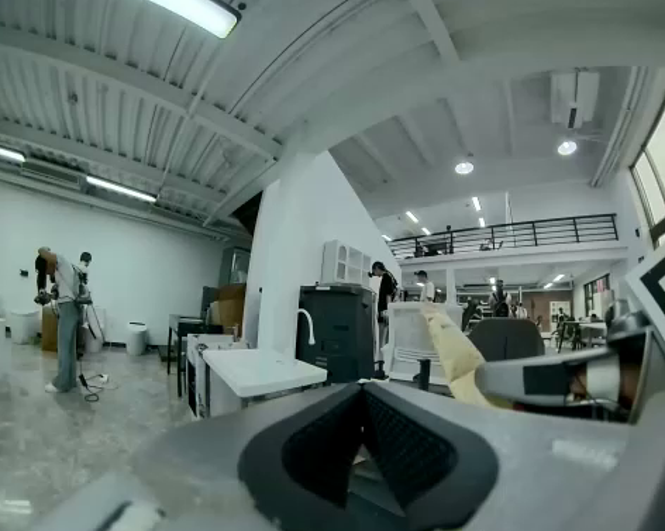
Q: For this image, is pixel x=282, y=282 less than 3 meters away from the camera? Reply YES or NO.
A: YES
Q: From where the camera is, is pixel x=429, y=172 the more distant one compared to pixel x=514, y=126? Reply YES or NO.
A: YES
Q: Quick sanity check: pixel x=476, y=279 more than 3 meters out from the camera? Reply YES or NO.
A: YES
Q: How far does pixel x=514, y=126 sit from pixel x=365, y=90?
A: 5.27 meters
Q: Depth reading at pixel x=224, y=131?
A: 1.86 meters
Q: How far off is pixel x=524, y=326 from whoever took this picture?
A: 0.79 meters
